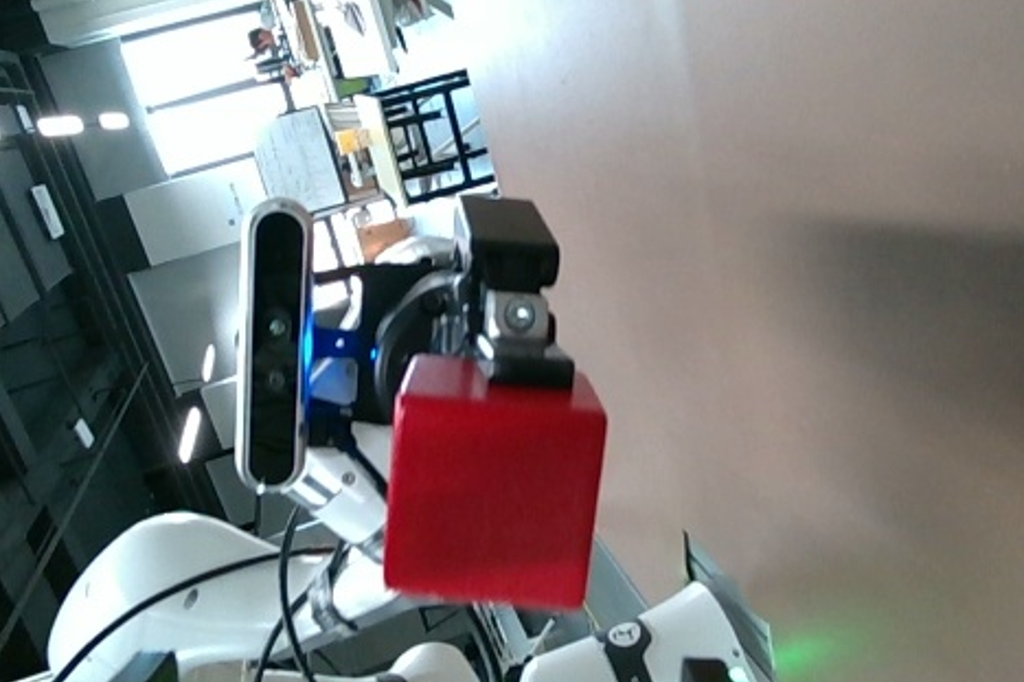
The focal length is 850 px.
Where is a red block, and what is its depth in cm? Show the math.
Location: (496, 463)
Edges: (478, 599), (505, 385)
Apparent size = √((505 − 478)² + (599 − 385)²) = 216 px
True size ≈ 6.8 cm
Distance from the camera = focal length × true size / apparent size = 850 × 6.8 / 216 = 26.8 cm
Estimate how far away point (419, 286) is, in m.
0.349
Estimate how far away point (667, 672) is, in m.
0.896
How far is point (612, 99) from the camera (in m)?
0.798
